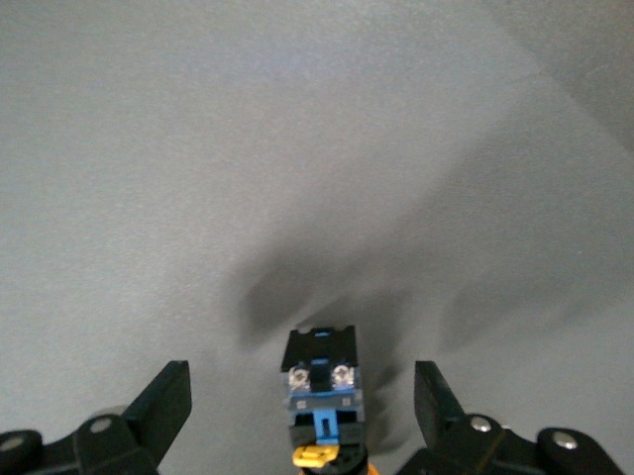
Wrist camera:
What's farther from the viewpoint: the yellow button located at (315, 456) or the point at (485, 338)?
The more distant is the point at (485, 338).
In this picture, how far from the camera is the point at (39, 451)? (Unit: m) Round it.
About 0.10 m from the camera.
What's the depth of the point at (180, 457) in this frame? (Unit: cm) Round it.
It's about 19 cm away.
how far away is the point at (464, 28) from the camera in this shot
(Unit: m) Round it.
The camera is 0.14 m from the point at (464, 28).
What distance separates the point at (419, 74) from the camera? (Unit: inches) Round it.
I'd estimate 6 in.
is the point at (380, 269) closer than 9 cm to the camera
No.
